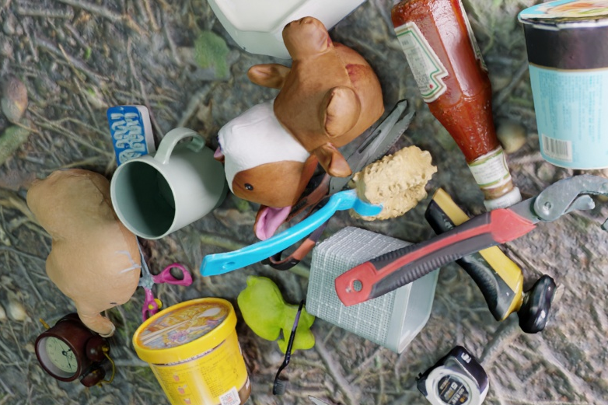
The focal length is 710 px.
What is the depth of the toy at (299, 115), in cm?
68.1
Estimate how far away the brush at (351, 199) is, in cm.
63.2
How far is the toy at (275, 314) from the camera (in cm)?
82.2
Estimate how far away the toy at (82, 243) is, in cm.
86.6
